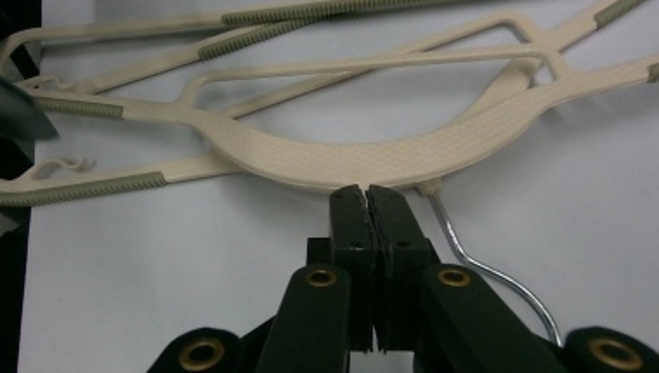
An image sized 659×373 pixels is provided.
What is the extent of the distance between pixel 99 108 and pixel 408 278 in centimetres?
17.7

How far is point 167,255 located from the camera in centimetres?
14.6

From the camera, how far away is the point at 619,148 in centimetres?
13.9

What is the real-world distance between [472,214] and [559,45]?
0.09 m

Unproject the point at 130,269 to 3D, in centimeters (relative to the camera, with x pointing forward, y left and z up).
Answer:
(14.6, 7.7, -3.3)

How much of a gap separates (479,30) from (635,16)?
0.07 m

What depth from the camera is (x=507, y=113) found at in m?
0.12

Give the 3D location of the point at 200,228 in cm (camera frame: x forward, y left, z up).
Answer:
(15.1, 5.2, -1.7)

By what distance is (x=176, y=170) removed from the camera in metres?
0.16

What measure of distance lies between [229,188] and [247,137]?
0.113ft

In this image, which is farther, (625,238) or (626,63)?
(626,63)

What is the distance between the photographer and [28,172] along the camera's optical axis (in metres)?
0.18

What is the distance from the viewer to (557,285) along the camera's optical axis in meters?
0.12

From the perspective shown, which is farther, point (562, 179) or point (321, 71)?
point (321, 71)

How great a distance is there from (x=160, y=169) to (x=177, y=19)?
104 mm

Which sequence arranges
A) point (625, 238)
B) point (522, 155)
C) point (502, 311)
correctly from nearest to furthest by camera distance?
point (502, 311) < point (625, 238) < point (522, 155)

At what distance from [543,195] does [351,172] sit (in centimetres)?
7.4

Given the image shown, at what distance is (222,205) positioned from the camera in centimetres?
15.4

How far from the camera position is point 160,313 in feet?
0.44

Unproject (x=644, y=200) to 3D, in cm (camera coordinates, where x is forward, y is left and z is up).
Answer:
(12.8, -10.8, -0.5)

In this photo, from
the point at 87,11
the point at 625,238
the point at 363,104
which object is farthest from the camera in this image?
the point at 87,11

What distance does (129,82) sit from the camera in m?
0.20

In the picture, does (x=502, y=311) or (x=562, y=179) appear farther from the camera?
(x=562, y=179)
